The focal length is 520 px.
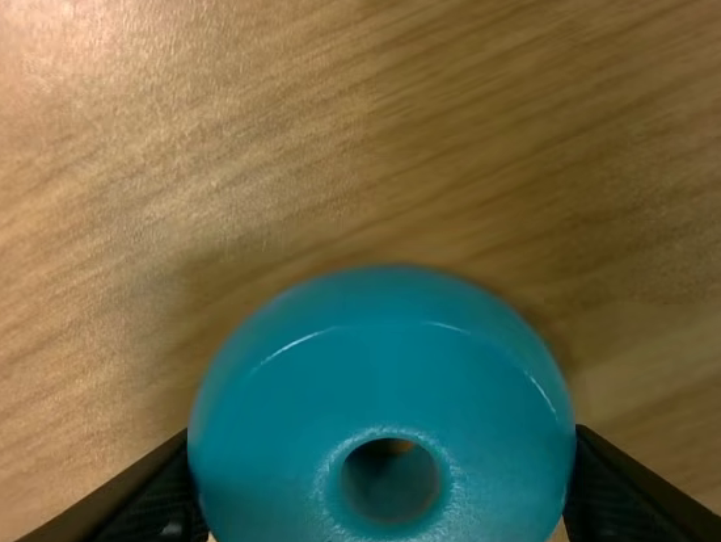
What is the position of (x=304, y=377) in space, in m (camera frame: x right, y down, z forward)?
(-0.008, 0.015, 0.072)

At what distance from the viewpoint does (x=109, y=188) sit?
83 mm

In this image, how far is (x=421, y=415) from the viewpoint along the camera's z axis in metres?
0.074

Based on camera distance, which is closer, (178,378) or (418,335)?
(418,335)

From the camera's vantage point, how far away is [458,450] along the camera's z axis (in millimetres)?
75

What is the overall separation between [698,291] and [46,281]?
4.45 inches

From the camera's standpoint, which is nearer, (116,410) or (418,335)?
(418,335)

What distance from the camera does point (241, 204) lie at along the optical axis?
0.274ft

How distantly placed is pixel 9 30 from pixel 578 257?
0.094m

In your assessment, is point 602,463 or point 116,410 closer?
point 602,463

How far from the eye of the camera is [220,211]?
0.275ft

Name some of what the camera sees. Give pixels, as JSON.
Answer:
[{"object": "light blue ring", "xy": [383, 389]}]

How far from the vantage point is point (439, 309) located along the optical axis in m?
0.073

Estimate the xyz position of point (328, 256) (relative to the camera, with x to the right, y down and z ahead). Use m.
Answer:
(-0.005, -0.002, 0.086)

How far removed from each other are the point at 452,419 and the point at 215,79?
0.062 metres

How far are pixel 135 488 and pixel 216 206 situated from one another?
4.3 centimetres

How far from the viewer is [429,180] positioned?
0.272 ft

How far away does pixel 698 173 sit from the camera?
3.28 inches
